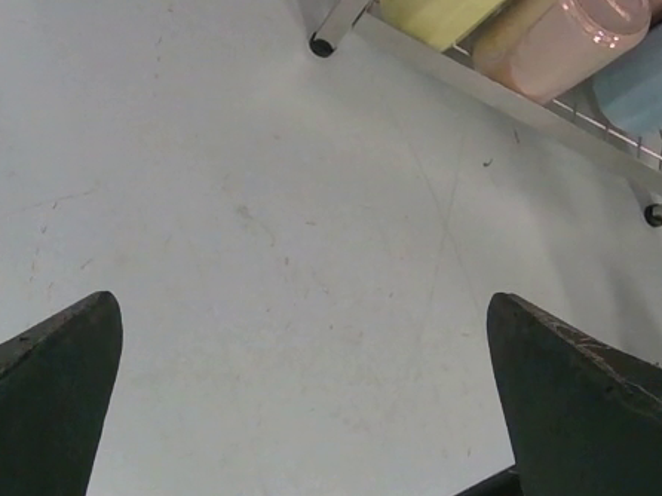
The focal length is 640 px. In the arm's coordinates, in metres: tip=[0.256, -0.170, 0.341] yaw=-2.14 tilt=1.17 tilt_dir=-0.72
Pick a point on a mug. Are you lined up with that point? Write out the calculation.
Mug: pixel (578, 20)
Where the gripper would land if it went straight down: (151, 372)
Error right in the image ≈ 0.263 m
Error up in the image ≈ 0.238 m
Image right, in the arm's axes = (cos(yaw), sin(yaw)) = (cos(-2.14), sin(-2.14)) = (-0.539, -0.842)
Image up, in the arm's axes = (-sin(yaw), cos(yaw)) = (0.842, -0.539)
Move = error right × image right + error up × image up = 0.263 × (-0.539, -0.842) + 0.238 × (0.842, -0.539) = (0.059, -0.350) m
New position = tip + move = (0.256, -0.170) + (0.059, -0.350) = (0.315, -0.520) m
Distance to move = √(0.059² + (-0.350)²) = 0.355 m
Lined up (within 0.02 m)? 0.355 ≥ 0.02, so no
